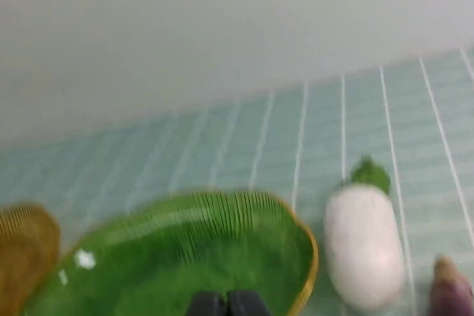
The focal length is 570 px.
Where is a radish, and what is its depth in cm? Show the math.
Position in the image: (363, 248)
Edge pixels: (324, 241), (397, 228)
Span in pixels = √((397 − 324)² + (241 − 228)²) = 74 px
True span ≈ 5.5 cm
Distance = focal length × true span ÷ span in pixels = 570 × 5.5 ÷ 74 = 42.4 cm
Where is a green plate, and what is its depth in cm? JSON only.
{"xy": [118, 302], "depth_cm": 52.3}
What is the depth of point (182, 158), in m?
0.75
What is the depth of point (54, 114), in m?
0.90
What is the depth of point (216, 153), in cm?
72.6
